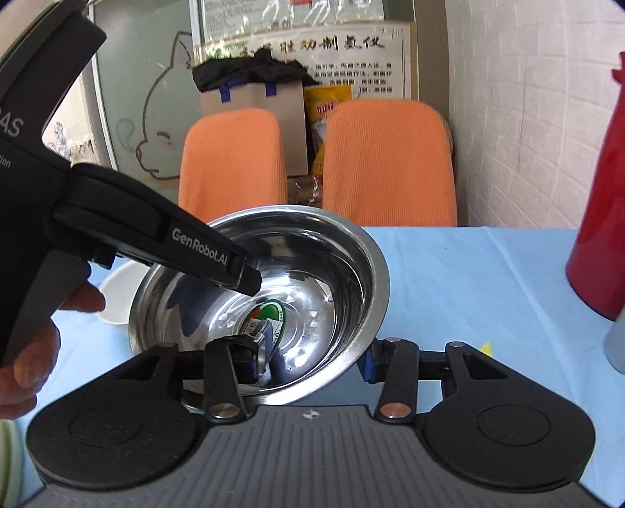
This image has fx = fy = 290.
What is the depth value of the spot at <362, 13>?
Its depth is about 85.4cm.
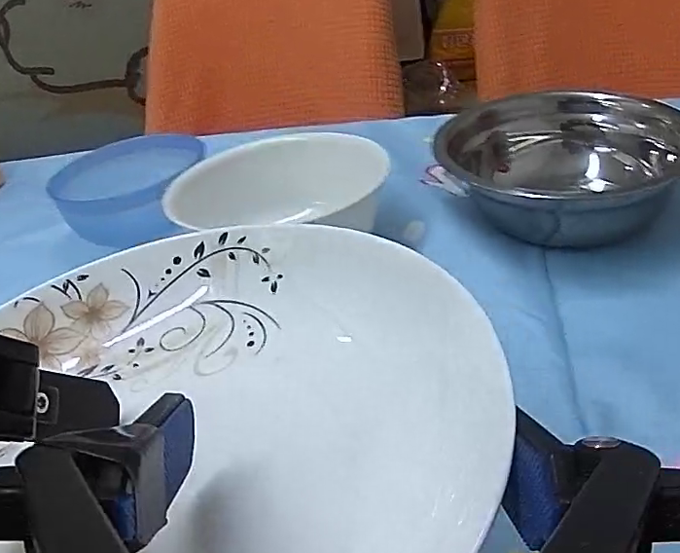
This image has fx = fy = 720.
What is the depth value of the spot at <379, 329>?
Its depth is about 17.6cm.
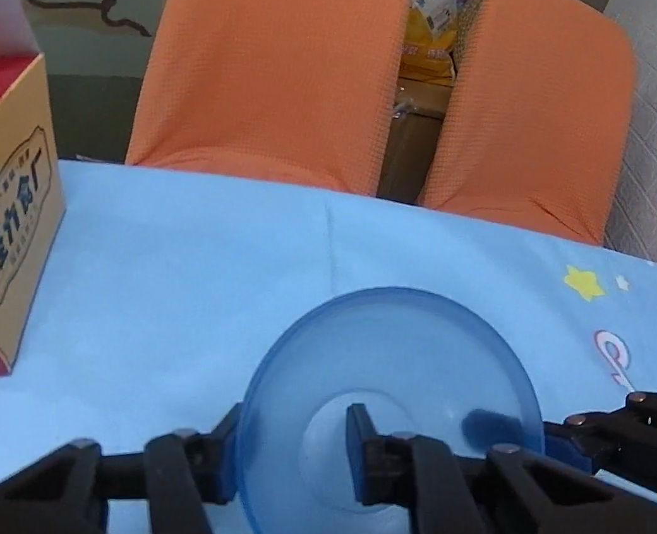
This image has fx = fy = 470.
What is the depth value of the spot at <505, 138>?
Its depth is about 73.6cm.
